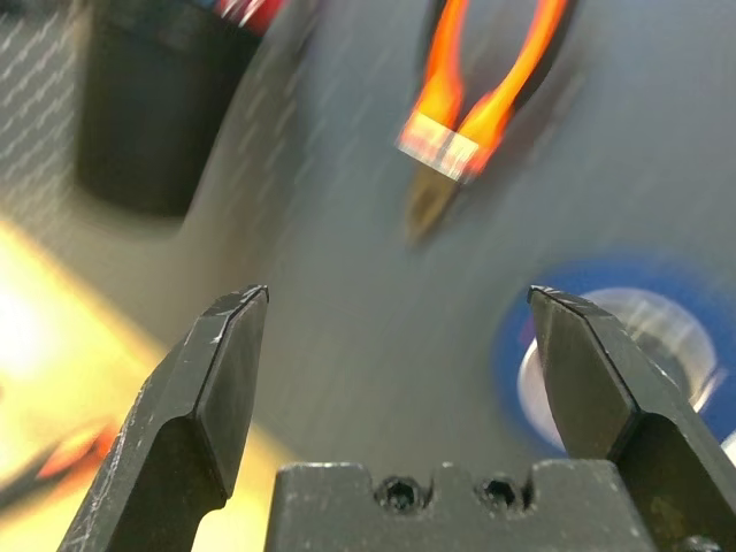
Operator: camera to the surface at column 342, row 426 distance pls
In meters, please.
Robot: The depth is 0.333 m.
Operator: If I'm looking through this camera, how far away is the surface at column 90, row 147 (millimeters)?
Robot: I'd estimate 219 mm.
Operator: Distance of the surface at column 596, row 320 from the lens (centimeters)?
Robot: Somewhere near 9.8 cm.
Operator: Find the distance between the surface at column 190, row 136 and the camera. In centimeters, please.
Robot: 22.4 cm from the camera.
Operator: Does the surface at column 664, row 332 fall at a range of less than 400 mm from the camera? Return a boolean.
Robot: true
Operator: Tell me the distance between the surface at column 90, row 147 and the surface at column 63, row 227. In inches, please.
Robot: Just about 10.8 in.
